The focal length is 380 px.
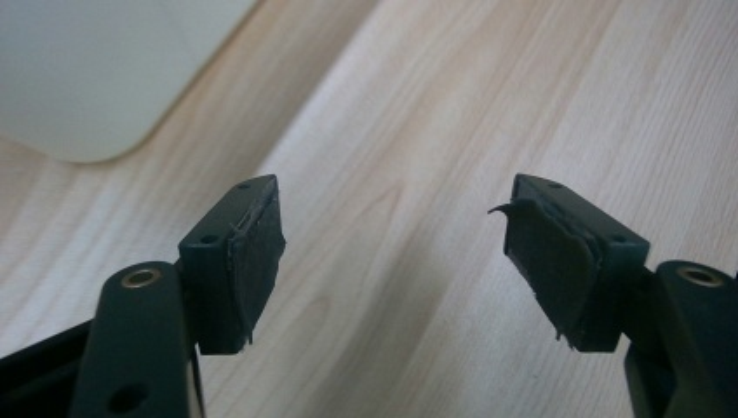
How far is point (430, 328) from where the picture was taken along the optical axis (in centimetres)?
13.2

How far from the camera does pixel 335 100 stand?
0.153 meters

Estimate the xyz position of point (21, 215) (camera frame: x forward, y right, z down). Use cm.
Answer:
(13.5, -12.5, 0.2)

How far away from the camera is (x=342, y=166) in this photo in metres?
0.146

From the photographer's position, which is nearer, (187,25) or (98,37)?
(98,37)

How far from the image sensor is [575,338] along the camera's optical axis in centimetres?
7.9

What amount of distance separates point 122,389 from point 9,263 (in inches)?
4.89

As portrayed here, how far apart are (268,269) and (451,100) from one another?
103mm

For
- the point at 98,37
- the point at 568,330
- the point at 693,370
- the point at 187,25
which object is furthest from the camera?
the point at 187,25

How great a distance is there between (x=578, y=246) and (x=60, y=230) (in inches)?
6.46

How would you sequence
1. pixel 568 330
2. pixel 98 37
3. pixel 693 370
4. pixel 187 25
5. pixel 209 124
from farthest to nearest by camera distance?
pixel 209 124, pixel 187 25, pixel 98 37, pixel 568 330, pixel 693 370

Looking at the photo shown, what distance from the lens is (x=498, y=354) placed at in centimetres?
13.0

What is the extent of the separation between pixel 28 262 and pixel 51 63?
78 mm

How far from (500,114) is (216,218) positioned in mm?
121

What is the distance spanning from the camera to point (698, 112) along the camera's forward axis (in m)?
0.160

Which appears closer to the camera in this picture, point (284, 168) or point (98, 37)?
point (98, 37)

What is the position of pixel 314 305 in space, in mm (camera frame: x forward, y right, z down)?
(132, -19, 34)

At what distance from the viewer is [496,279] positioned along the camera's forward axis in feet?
0.450

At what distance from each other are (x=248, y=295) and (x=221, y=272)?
11 mm

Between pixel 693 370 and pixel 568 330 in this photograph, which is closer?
pixel 693 370

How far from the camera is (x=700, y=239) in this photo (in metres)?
0.145

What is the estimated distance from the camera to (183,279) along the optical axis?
0.238 ft

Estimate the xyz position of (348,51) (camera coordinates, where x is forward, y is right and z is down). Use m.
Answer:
(0.159, -0.009, -0.066)
